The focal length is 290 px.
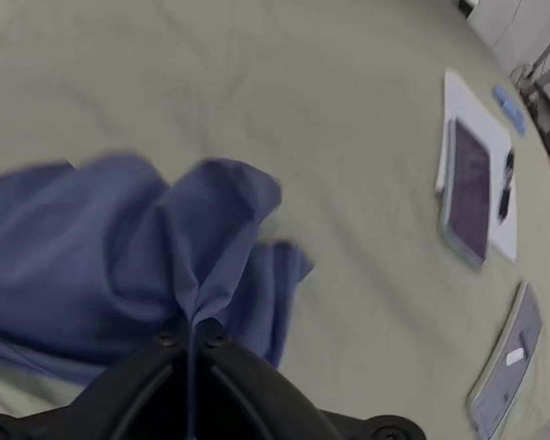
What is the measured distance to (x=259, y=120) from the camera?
0.32 meters

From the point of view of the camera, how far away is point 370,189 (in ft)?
1.15

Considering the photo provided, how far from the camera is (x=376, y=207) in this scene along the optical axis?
13.70 inches

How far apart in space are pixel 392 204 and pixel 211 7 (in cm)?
37.6

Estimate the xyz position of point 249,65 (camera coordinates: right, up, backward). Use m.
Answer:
(-0.023, 0.197, -0.335)

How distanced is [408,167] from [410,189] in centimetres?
3.5

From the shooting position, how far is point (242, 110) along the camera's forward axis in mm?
311

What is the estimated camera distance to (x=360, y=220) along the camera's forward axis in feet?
1.09

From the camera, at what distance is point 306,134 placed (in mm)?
334

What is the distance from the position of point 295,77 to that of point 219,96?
0.377 feet

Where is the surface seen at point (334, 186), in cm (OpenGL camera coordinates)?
(7.0, 3.7, -33.0)

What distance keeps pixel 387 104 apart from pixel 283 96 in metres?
0.19

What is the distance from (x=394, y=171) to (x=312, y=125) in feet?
0.44

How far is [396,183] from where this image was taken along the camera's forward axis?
0.37m

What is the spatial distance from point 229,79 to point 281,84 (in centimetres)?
6.9

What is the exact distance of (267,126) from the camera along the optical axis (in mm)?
318

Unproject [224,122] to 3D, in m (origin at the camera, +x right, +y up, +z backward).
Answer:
(-0.052, 0.107, -0.299)

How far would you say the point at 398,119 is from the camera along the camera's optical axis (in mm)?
413
